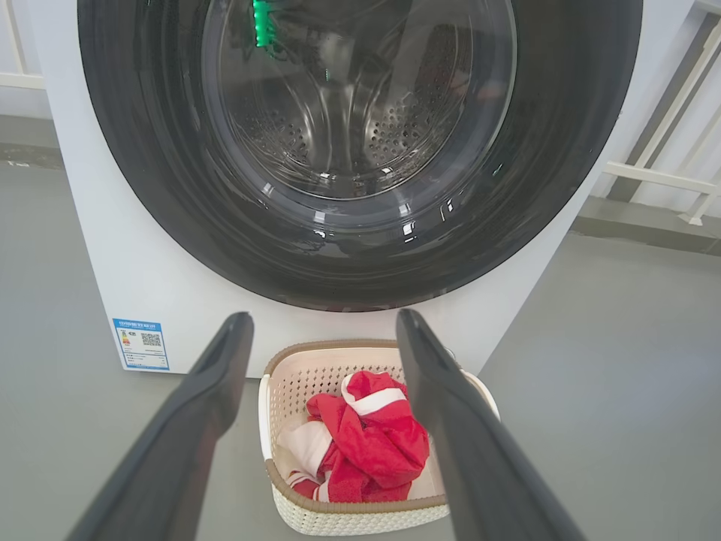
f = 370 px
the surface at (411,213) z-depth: 439 mm
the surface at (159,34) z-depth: 283 mm
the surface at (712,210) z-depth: 1343 mm
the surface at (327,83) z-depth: 362 mm
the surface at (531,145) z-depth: 362 mm
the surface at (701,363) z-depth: 850 mm
